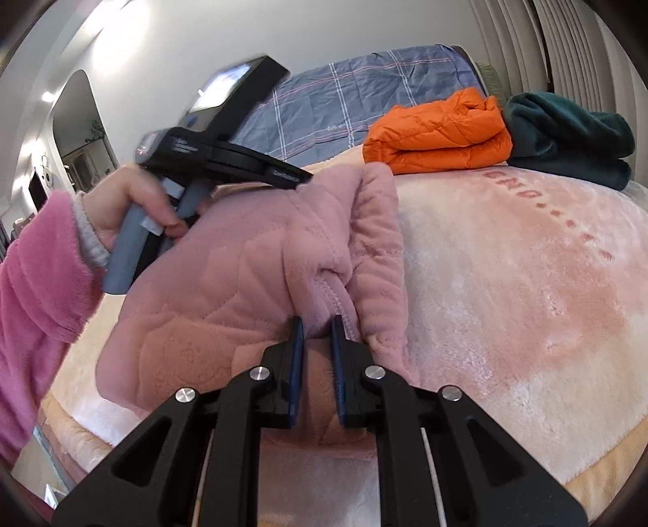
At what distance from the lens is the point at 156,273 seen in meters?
0.121

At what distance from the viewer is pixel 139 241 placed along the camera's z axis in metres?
0.140

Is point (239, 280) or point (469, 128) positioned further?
point (469, 128)

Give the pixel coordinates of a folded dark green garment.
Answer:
[567, 138]

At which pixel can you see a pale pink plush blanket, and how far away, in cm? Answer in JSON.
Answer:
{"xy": [506, 284], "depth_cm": 13.6}

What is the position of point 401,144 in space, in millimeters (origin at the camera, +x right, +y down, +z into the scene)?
(109, -163, 299)

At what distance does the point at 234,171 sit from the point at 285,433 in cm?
15.1

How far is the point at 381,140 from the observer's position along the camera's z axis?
0.307 m

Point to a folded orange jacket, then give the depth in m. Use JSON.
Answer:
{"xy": [442, 130], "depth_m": 0.264}

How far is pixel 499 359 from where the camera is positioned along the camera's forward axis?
0.347 feet

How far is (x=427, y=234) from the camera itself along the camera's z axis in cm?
20.9

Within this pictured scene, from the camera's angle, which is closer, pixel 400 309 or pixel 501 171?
pixel 400 309

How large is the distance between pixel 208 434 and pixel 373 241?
13.5cm

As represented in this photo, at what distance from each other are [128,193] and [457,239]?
254mm

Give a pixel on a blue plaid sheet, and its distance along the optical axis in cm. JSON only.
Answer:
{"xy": [344, 101], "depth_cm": 92.9}

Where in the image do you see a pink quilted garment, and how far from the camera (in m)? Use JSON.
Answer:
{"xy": [243, 280], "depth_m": 0.112}

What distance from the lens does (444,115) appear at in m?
0.267

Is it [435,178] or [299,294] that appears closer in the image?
[299,294]

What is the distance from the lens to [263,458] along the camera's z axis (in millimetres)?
111

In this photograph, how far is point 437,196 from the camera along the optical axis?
251mm

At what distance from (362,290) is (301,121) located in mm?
1085

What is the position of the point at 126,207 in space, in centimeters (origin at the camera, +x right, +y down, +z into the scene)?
(-13.1, -3.8, 12.7)
